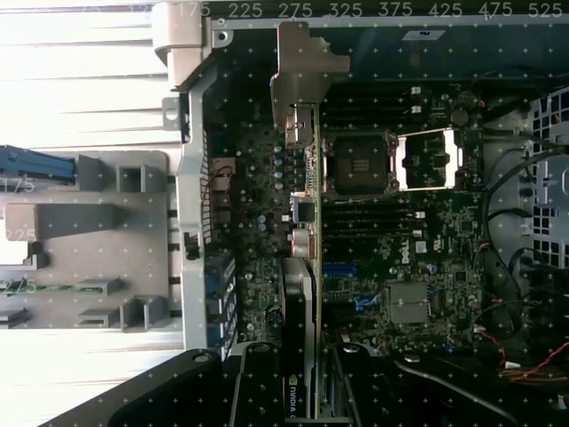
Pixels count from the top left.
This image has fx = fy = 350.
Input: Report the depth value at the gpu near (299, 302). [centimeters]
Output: Around 13.4 cm.
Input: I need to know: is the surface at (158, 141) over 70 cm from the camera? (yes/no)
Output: no
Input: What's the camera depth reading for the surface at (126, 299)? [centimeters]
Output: Close to 41.3 cm.
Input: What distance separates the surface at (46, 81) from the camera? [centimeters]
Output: Looks like 40.6 cm.
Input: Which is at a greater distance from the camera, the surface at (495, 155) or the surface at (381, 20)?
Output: That would be the surface at (495, 155).
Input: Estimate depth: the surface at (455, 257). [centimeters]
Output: About 40.2 cm.
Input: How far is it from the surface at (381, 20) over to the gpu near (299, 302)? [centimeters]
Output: Estimated: 21.2 cm.
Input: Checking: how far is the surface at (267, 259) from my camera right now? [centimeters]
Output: 39.7 cm.
